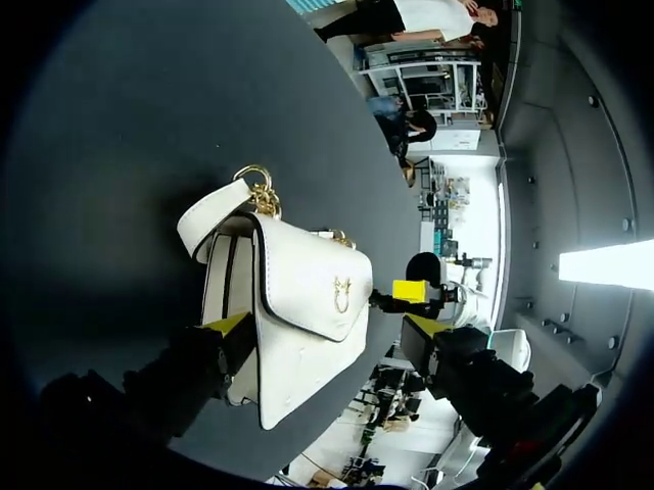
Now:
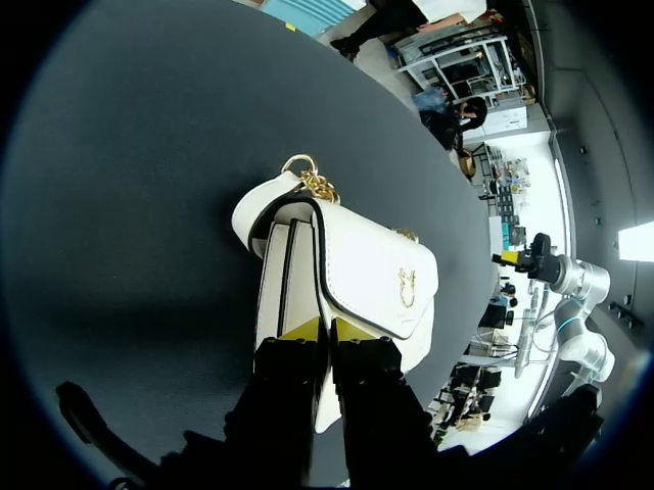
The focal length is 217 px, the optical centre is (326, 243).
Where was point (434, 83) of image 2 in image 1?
[393, 92]
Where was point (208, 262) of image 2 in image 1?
moved
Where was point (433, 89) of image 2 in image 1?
[390, 96]
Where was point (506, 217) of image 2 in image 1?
[439, 230]
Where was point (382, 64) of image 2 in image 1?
[345, 63]
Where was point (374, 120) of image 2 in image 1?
[298, 59]
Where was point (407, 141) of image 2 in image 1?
[335, 96]
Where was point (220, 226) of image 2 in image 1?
moved
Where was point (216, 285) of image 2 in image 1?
moved
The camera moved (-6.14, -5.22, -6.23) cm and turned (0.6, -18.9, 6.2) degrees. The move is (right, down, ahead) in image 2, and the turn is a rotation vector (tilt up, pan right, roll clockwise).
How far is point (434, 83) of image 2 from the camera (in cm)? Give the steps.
Same point in image 1: (393, 92)
Lens distortion: too large to triangulate
Estimated depth ≈ 263.7 cm
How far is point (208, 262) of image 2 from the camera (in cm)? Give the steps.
Same point in image 1: it moved, so can't triangulate
Estimated depth ≈ 12.6 cm
